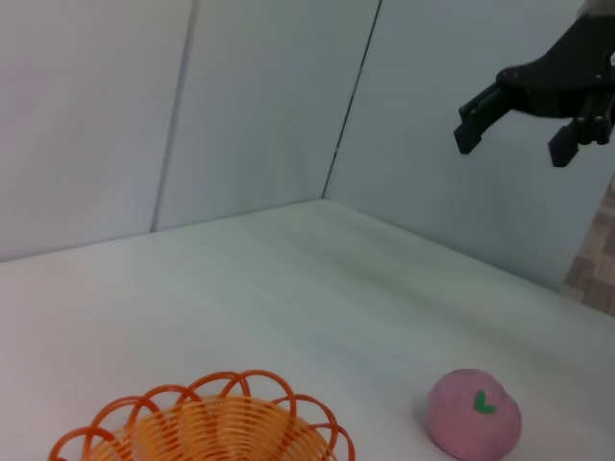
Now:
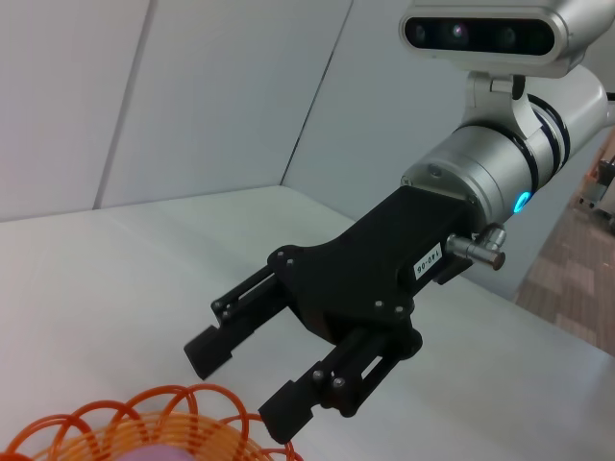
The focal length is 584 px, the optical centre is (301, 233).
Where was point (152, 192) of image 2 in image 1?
[203, 213]
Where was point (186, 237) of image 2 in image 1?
[237, 251]
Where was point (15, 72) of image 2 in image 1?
[77, 114]
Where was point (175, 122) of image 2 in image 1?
[219, 147]
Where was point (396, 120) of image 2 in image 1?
[428, 126]
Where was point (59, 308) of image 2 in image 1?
[128, 317]
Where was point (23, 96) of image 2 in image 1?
[85, 135]
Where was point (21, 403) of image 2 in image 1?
[101, 395]
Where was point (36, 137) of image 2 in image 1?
[99, 170]
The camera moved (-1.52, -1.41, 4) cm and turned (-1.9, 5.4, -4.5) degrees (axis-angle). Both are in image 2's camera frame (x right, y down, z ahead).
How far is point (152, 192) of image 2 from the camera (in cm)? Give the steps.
In image 1: (203, 213)
Lens distortion: small
With the camera's turn undone = (203, 213) rotated by (1.9, -5.4, 4.5) degrees = (148, 183)
Disparity in y = 183 − 192 = -9 px, too small to triangulate
Estimated depth ≈ 64.6 cm
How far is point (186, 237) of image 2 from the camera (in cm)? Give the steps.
In image 1: (237, 251)
Lens distortion: small
With the camera's turn undone = (237, 251) rotated by (1.9, -5.4, 4.5) degrees = (180, 224)
Disparity in y = 224 − 237 = -13 px
Pixels from centre = 224 − 233 = -9 px
Depth = (focal length × move down − pixels from centre × move ahead) ÷ disparity = (584 × (-1.41) − (-9) × 4) ÷ (-13) = (-823.44 − (-36)) ÷ (-13) = -787.44 ÷ (-13) = 60.6 cm
